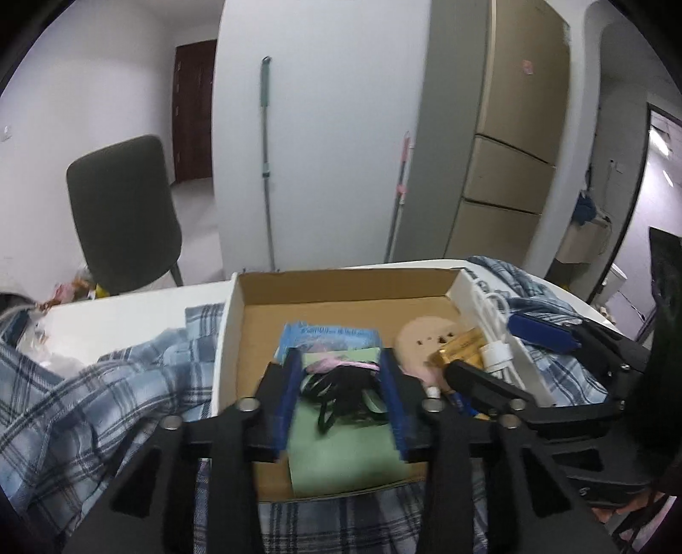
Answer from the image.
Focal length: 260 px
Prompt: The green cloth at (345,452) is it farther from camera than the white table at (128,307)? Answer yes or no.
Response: No

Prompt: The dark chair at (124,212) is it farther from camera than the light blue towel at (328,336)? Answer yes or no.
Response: Yes

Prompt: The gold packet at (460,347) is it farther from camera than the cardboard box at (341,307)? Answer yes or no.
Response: No

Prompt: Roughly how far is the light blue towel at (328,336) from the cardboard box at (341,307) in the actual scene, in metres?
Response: Going straight from the light blue towel at (328,336) to the cardboard box at (341,307) covers 0.076 metres.

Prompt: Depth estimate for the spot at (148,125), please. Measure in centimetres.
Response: The camera is separated from the spot at (148,125) by 198.3 centimetres.

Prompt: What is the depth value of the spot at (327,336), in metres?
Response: The distance from the camera to the spot at (327,336) is 0.188 metres.

